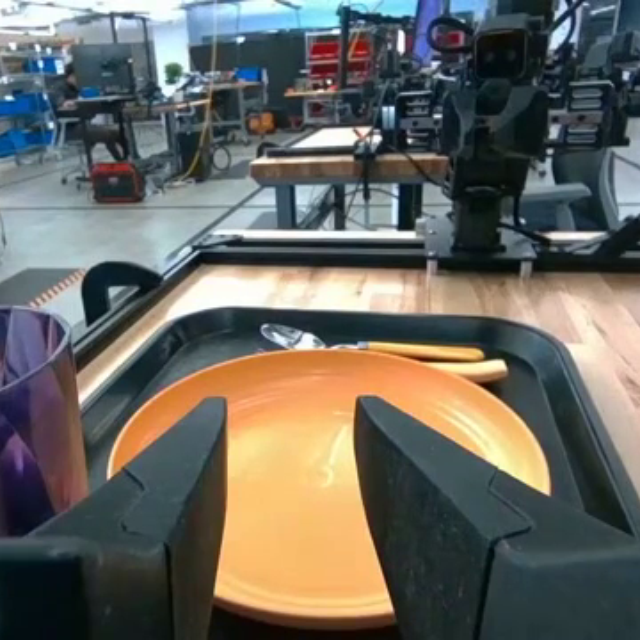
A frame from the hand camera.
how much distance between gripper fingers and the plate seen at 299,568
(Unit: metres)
0.210 metres
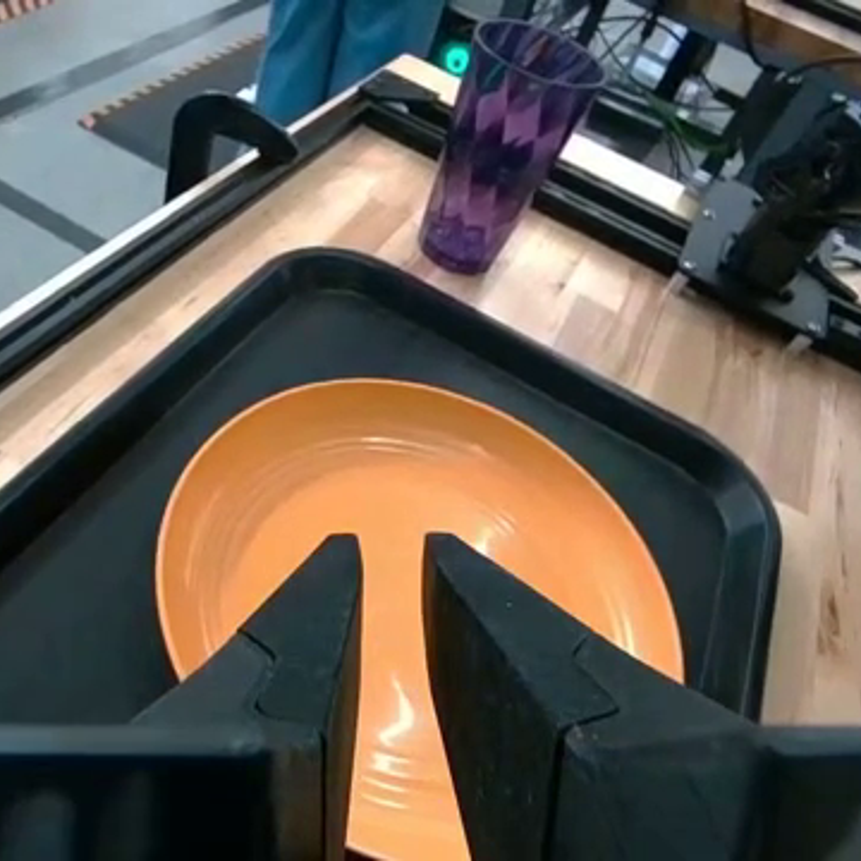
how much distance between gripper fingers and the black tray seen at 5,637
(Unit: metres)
0.270 metres
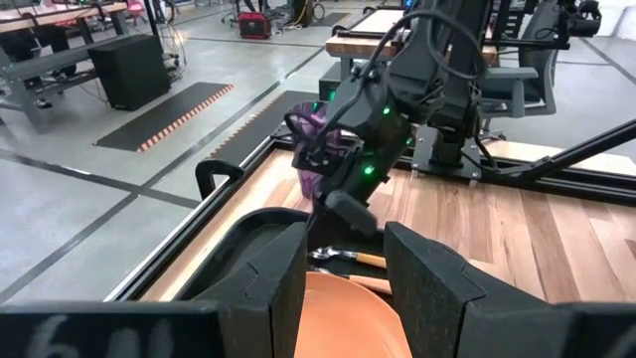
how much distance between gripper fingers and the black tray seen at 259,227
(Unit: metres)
0.433 metres
